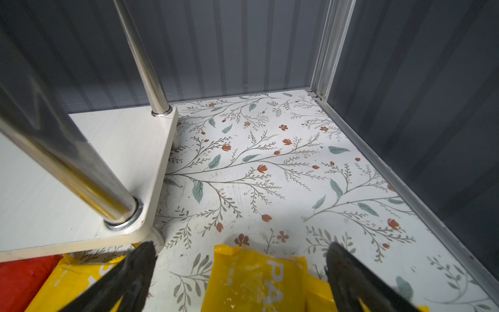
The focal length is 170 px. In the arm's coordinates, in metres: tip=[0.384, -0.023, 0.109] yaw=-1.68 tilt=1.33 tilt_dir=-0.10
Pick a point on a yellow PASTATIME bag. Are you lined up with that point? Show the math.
Yellow PASTATIME bag: at (255, 282)
Spot straight below the gripper: (240, 292)
Gap right in the picture ≈ 0.012 m
Gap up in the picture ≈ 0.005 m
Picture right, in the arm's axes = (cos(yaw), sin(yaw)) = (cos(-1.68), sin(-1.68)) = (-0.109, -0.994)
Picture up, in the arm's axes = (-sin(yaw), cos(yaw)) = (0.994, -0.109)
Move = gap right * picture right + gap up * picture up = 0.012 * (-0.109, -0.994) + 0.005 * (0.994, -0.109) = (0.004, -0.012) m
Target = tip + move = (0.384, -0.023) + (0.004, -0.012) = (0.388, -0.035) m
Distance to move = sqrt(0.004^2 + (-0.012)^2) = 0.013 m
Lined up (within 0.02 m)? 0.013 < 0.02, so yes
